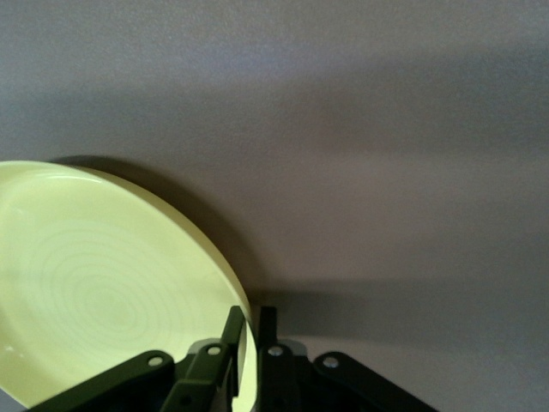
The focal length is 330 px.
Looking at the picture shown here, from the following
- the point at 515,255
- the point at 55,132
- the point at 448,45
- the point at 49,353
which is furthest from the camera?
the point at 49,353

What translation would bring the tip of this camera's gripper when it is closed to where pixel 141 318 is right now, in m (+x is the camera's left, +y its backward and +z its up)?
(0.060, -0.010, 0.001)

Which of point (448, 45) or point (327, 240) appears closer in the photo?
point (448, 45)

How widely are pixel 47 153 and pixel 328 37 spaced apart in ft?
0.442

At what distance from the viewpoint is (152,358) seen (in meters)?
0.112

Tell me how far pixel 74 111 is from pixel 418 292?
165 mm

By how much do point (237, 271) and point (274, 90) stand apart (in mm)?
83

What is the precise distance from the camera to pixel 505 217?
12.1cm

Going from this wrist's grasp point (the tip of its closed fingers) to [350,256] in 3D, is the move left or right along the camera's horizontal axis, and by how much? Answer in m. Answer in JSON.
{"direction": "right", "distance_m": 0.042}

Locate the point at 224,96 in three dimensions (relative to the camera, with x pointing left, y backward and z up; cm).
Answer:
(2.0, -12.6, 4.2)

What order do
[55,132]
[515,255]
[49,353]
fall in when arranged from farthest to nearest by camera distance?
[49,353], [55,132], [515,255]

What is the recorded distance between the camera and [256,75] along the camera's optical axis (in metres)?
0.120

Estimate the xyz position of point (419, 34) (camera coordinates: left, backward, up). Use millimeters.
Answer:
(-46, -106, 55)

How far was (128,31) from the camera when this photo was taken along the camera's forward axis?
124mm

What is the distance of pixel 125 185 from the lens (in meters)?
0.138

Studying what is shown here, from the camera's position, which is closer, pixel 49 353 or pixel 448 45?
pixel 448 45

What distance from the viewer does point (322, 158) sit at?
0.417ft

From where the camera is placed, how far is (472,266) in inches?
5.15

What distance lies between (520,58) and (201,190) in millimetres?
123

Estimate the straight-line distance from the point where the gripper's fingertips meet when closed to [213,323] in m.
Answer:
0.021

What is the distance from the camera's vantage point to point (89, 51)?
129 millimetres

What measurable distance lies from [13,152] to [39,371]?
137 mm

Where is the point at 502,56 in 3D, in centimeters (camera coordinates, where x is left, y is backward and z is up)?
(-7.1, -10.3, 4.7)

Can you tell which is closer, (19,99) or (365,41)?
(365,41)

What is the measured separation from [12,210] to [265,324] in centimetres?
13.4

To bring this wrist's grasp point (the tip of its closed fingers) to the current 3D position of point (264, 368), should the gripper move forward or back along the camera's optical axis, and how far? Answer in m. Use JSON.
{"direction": "back", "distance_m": 0.056}

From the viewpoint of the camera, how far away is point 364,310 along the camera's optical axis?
0.149 metres
